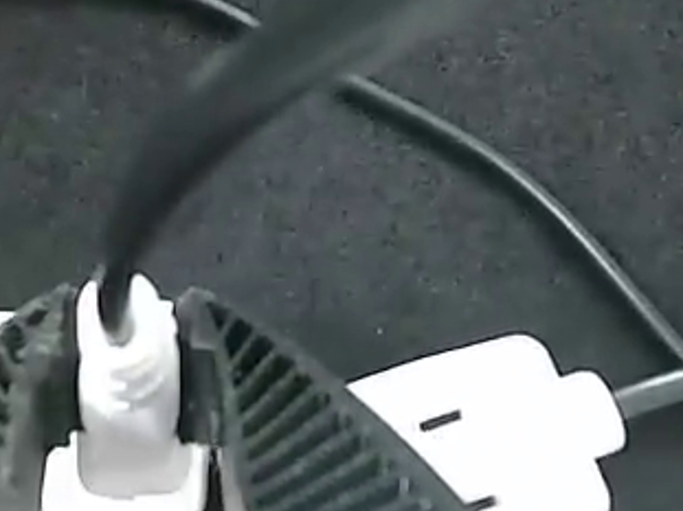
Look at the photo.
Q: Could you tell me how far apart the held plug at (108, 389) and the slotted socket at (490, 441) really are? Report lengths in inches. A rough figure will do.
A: ~2 in
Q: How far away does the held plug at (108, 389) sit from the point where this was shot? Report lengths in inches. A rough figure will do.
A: The depth is 5 in.
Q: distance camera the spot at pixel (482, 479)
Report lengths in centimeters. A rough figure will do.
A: Depth: 14 cm.
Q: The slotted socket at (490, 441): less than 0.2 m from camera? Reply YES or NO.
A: YES
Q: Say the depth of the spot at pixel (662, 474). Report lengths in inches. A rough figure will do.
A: It's roughly 6 in from the lens.
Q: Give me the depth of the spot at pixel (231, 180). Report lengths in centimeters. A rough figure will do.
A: The spot at pixel (231, 180) sits about 17 cm away.
